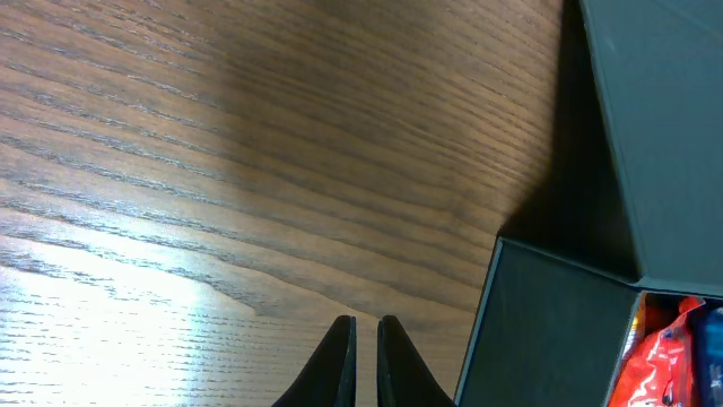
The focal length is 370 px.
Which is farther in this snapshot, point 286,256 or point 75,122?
point 286,256

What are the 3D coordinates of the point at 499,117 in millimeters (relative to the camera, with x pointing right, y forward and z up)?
(76, 205, 49)

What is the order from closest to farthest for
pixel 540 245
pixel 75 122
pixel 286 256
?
pixel 75 122
pixel 286 256
pixel 540 245

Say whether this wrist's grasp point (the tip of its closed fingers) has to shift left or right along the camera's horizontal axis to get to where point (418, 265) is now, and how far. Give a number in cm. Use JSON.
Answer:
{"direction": "right", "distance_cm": 3.1}

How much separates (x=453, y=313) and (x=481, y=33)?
15.7 cm

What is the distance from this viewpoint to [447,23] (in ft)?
0.604

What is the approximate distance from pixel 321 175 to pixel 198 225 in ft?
0.192

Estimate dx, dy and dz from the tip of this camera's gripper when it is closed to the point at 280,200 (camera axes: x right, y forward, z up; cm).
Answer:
(-3.8, 7.4, 3.5)

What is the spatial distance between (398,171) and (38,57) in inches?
5.89

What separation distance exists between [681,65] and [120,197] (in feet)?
0.983

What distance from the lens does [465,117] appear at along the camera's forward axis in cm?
19.7

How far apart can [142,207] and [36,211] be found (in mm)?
35

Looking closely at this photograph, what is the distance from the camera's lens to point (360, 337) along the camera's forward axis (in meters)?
0.198

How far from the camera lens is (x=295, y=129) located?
0.166 meters

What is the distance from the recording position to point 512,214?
0.221 m

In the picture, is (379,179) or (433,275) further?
(433,275)

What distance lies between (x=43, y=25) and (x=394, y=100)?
139 mm

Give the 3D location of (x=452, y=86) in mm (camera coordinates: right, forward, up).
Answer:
(46, 191, 61)

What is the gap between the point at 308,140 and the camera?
0.169 meters

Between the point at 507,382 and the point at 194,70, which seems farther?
the point at 507,382

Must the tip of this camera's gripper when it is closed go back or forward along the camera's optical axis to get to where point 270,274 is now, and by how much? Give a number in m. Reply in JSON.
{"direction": "forward", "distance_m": 0.078}

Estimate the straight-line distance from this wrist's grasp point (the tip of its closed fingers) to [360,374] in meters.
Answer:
0.123

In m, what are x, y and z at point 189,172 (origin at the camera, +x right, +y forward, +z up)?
(-0.073, 0.153, 0.013)

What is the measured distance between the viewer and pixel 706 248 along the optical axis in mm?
168

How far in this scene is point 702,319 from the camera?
0.706ft

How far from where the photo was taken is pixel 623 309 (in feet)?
0.496

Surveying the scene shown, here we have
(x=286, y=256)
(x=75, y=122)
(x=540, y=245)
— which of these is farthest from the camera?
(x=540, y=245)
